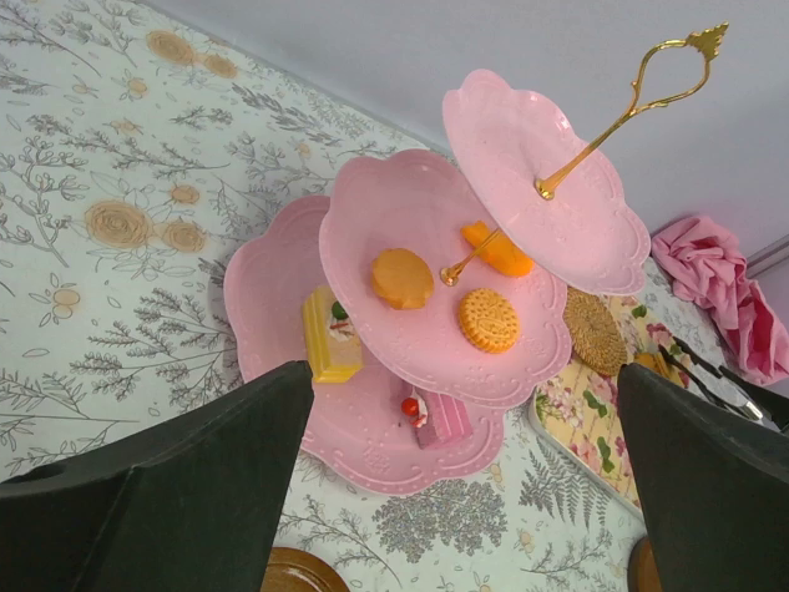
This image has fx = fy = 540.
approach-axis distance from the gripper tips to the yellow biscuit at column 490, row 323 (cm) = 14.3
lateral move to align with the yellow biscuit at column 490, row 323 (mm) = right 14
